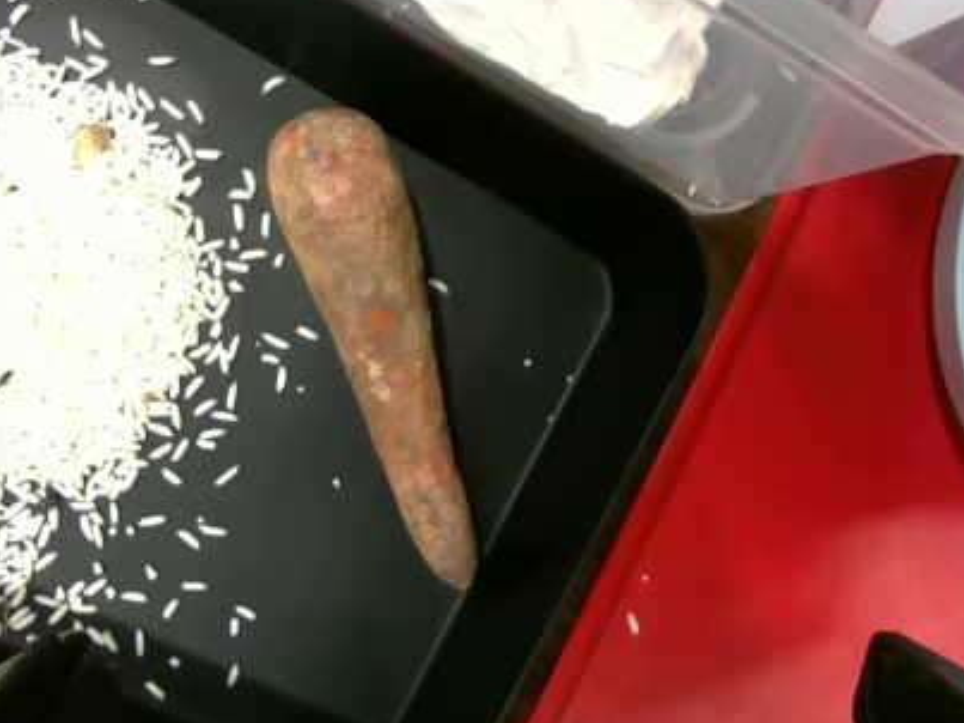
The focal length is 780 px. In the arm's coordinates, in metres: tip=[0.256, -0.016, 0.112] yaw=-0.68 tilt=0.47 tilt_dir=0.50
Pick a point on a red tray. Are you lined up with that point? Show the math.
Red tray: pixel (828, 527)
Spot straight below the gripper: (402, 519)
Offset right in the image ≈ 0.134 m
Offset up in the image ≈ -0.009 m
Image right, in the arm's axes = (cos(yaw), sin(yaw)) = (cos(-0.68), sin(-0.68)) = (0.778, -0.629)
Image up, in the arm's axes = (-sin(yaw), cos(yaw)) = (0.629, 0.778)
Move = offset right * image right + offset up * image up = 0.134 * (0.778, -0.629) + (-0.009) * (0.629, 0.778) = (0.099, -0.091) m
Goal = tip + move = (0.256, -0.016) + (0.099, -0.091) = (0.355, -0.107) m
Distance to move = sqrt(0.099^2 + (-0.091)^2) = 0.134 m
Lined up (within 0.02 m)? 0.134 >= 0.02, so no
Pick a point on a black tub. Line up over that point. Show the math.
Black tub: pixel (381, 659)
Spot straight below the gripper: (402, 519)
Offset right in the image ≈ -0.004 m
Offset up in the image ≈ -0.042 m
Image right, in the arm's axes = (cos(yaw), sin(yaw)) = (cos(-0.68), sin(-0.68)) = (0.778, -0.629)
Image up, in the arm's axes = (-sin(yaw), cos(yaw)) = (0.629, 0.778)
Move = offset right * image right + offset up * image up = -0.004 * (0.778, -0.629) + (-0.042) * (0.629, 0.778) = (-0.030, -0.030) m
Goal = tip + move = (0.256, -0.016) + (-0.030, -0.030) = (0.226, -0.046) m
Distance to move = sqrt((-0.030)^2 + (-0.030)^2) = 0.042 m
Lined up before the move (within 0.02 m)? 0.042 >= 0.02, so no
